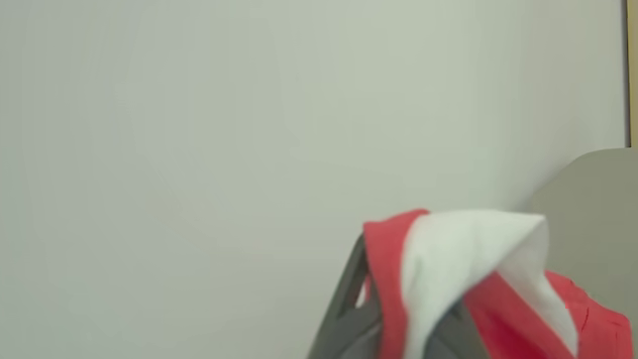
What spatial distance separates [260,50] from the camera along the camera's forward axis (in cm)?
58.2

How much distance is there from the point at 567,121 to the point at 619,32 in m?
0.620

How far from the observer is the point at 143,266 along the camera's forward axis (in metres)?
0.506

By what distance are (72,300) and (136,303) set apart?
57mm

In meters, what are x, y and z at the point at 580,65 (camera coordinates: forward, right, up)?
(1.325, 0.759, 0.334)

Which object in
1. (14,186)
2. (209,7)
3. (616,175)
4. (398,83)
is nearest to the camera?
(14,186)

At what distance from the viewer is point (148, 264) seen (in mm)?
510

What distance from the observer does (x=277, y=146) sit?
60.5 centimetres

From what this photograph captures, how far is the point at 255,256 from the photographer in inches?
23.37

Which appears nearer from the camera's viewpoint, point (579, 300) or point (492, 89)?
point (579, 300)

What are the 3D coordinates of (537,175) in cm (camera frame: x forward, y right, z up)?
(114.1, 53.5, 0.8)

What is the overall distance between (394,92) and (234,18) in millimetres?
282

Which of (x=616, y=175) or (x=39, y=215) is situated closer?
(x=39, y=215)

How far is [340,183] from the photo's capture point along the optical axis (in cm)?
68.1

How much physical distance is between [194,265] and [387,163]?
32.7 centimetres

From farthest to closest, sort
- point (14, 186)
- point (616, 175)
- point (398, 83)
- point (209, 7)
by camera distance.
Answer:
point (616, 175) → point (398, 83) → point (209, 7) → point (14, 186)

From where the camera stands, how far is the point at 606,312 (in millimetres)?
479

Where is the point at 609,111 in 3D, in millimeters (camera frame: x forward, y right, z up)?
(1542, 988, 233)

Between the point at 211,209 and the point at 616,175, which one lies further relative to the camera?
the point at 616,175

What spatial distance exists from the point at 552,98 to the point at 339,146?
77.5 cm

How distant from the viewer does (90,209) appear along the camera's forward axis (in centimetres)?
47.1

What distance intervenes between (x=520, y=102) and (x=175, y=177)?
81.1 cm

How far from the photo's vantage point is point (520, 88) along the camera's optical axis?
41.22 inches
